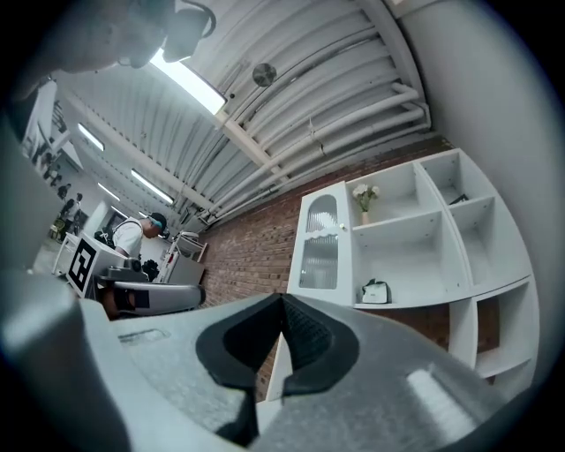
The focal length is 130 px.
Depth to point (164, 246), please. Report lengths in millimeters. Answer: About 4704 millimeters.
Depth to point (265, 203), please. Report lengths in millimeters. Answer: About 2093 millimeters.
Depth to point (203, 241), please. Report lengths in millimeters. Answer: About 3380 millimeters.
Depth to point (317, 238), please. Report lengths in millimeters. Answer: About 671 millimeters.
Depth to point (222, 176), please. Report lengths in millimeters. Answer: About 2328 millimeters.
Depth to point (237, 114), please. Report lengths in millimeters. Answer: About 1343 millimeters.
